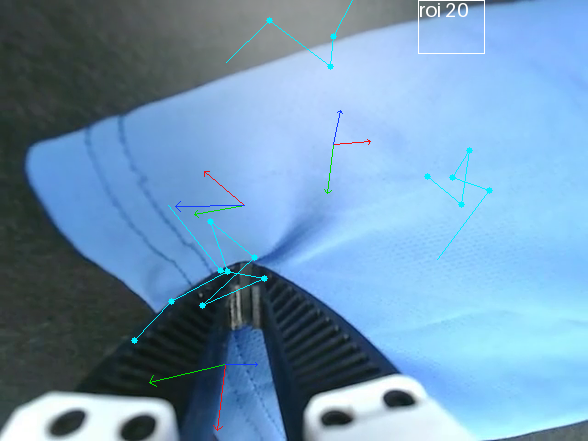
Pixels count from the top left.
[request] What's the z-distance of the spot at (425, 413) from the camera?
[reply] approx. 7.4 cm
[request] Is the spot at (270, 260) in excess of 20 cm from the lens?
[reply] no
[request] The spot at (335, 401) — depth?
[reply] approx. 7.6 cm
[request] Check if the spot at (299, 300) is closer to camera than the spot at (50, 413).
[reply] no
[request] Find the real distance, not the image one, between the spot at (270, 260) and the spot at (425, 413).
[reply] approx. 6.5 cm
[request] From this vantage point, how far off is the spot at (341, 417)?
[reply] approx. 7.6 cm
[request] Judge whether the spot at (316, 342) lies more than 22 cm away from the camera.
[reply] no
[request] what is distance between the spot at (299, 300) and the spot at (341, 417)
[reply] approx. 3.5 cm
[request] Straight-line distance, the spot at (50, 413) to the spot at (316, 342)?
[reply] approx. 5.2 cm
